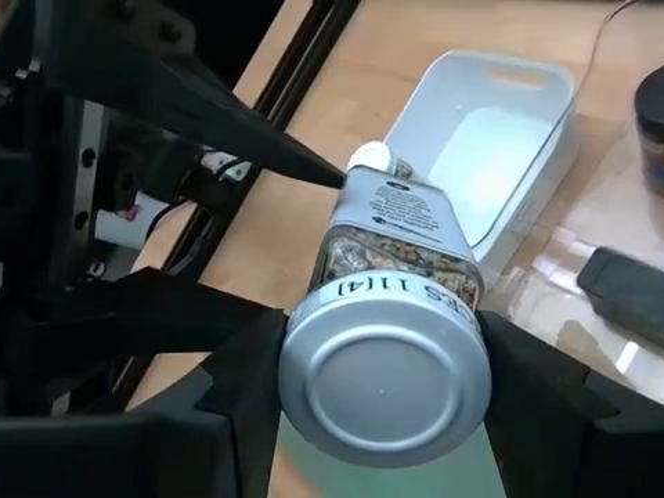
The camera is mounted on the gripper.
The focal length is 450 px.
the spot at (394, 408) depth estimate: 8.9 cm.
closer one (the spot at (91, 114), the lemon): Can't see any lemon.
